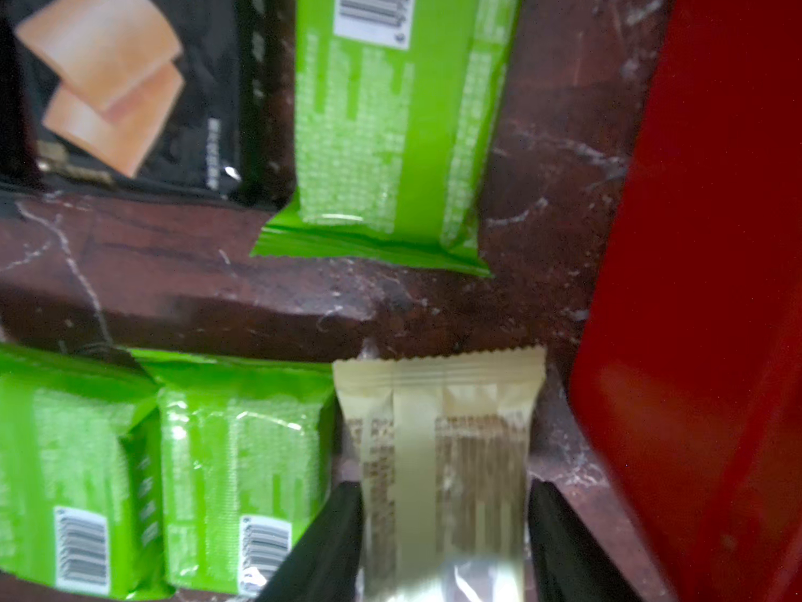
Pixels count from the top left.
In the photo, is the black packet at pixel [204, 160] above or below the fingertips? above
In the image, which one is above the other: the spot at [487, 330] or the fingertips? the spot at [487, 330]
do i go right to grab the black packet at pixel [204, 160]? no
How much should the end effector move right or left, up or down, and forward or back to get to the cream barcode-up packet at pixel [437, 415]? 0.1 inches to the left, 1.2 inches up and 0.1 inches back
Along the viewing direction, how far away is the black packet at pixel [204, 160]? approximately 2.9 inches
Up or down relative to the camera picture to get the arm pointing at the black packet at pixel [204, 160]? up
